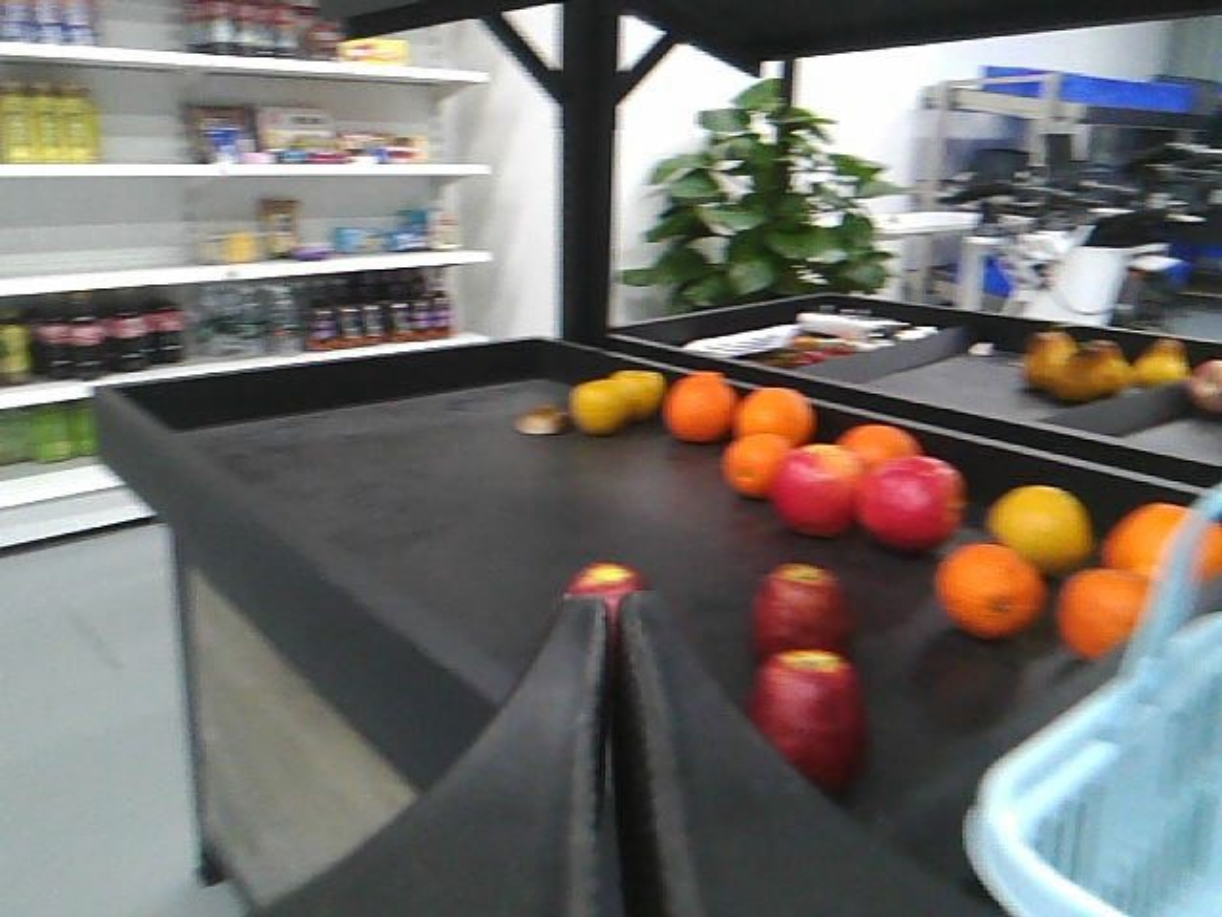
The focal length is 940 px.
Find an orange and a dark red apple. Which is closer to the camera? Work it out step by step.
Orange: pixel (990, 591), depth ≈ 71.8 cm
Dark red apple: pixel (799, 612), depth ≈ 65.0 cm
Compare the depths: 65.0 < 71.8
Closer: dark red apple
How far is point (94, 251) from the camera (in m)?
2.850
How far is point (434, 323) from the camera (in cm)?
334.2
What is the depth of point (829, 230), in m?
2.880
